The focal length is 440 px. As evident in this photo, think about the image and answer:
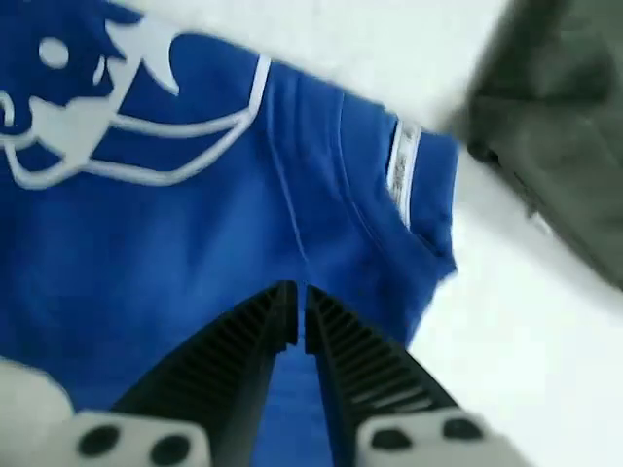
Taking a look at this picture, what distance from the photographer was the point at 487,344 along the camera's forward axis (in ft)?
0.724

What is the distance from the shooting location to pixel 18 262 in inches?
6.76

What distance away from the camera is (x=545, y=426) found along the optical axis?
0.228 metres

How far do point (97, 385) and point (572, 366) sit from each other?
228 millimetres

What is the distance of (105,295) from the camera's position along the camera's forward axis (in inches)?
6.88

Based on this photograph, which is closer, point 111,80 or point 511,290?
point 111,80

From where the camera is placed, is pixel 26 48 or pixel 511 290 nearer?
pixel 26 48

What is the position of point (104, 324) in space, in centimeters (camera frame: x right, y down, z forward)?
(-8.6, 3.6, 17.5)

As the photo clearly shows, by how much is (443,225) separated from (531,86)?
0.242 ft

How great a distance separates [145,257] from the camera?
17.7 cm

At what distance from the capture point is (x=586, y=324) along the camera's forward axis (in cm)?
23.2

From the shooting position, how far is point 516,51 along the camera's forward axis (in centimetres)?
20.9

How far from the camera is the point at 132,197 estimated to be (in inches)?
7.03

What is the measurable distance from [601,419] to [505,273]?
9.9 cm

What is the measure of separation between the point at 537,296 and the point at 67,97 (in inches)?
9.23

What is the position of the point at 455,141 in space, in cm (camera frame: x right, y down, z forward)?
(6.3, -4.4, 20.9)

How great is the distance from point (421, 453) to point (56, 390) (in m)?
0.168

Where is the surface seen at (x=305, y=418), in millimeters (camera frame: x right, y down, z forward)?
(-8, 85, 203)

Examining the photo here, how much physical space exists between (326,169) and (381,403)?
0.122 metres

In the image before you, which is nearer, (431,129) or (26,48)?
(26,48)

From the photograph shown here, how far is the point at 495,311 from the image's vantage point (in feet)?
0.726
